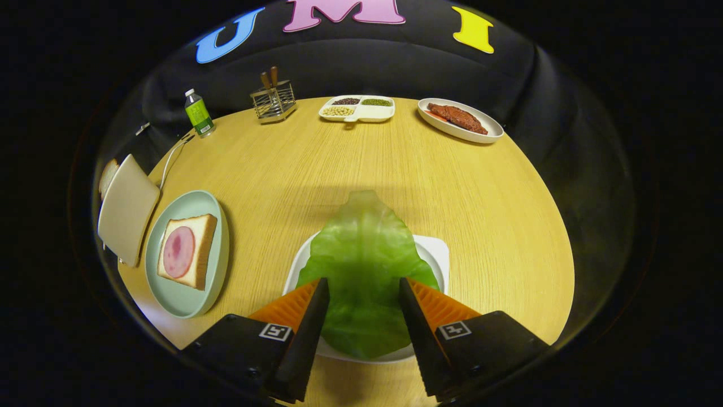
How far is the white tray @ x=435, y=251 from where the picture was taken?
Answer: 16.6cm
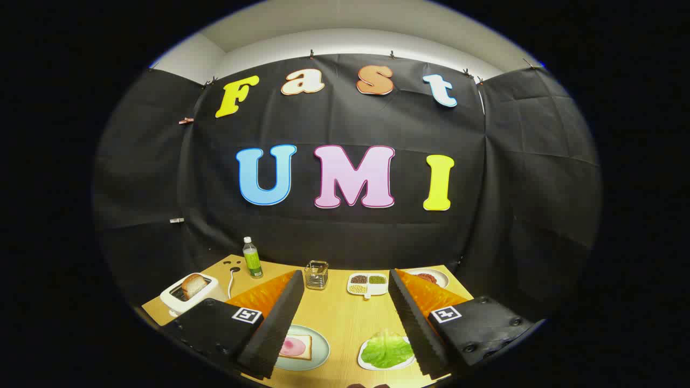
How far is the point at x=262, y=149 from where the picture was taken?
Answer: 79.5cm
